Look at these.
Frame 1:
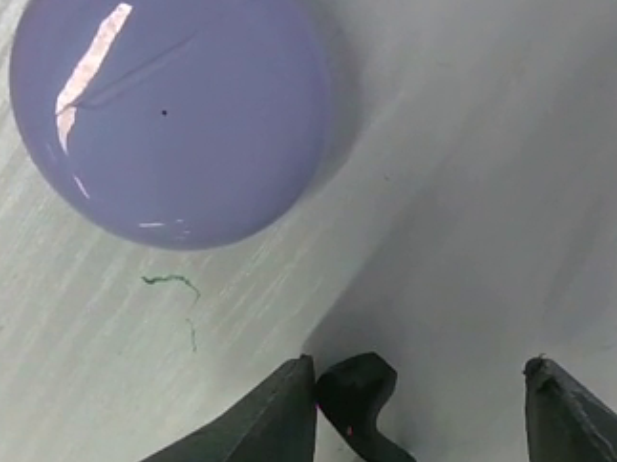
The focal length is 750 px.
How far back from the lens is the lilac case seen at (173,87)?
11.8 cm
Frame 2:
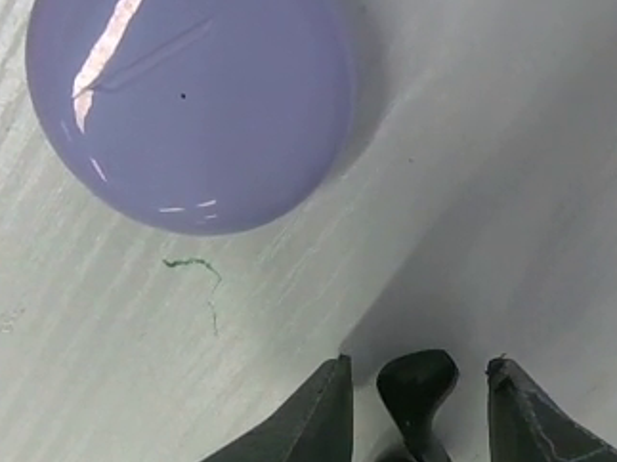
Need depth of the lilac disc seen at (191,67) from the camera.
11.4 cm
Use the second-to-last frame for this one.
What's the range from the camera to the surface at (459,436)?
15.7 cm
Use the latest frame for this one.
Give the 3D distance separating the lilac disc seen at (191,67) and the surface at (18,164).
4.6 cm
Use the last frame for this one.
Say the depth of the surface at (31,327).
15.4 cm
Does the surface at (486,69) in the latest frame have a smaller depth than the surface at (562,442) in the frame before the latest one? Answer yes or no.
no
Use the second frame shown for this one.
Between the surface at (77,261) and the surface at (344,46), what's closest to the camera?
the surface at (344,46)
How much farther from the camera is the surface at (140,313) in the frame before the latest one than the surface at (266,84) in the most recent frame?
3.7 cm
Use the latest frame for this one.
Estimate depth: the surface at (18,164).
14.2 cm
